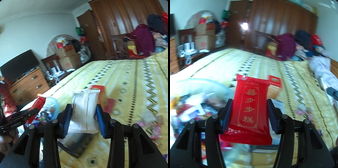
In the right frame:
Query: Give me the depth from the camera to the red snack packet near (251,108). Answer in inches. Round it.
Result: 4 inches
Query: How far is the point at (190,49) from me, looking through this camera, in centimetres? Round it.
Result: 97 centimetres
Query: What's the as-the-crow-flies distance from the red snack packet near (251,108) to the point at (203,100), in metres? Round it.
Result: 0.21 metres
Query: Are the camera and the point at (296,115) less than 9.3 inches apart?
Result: Nope
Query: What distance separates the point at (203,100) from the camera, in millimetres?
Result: 229 millimetres
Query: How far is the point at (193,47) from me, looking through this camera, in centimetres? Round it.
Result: 101 centimetres
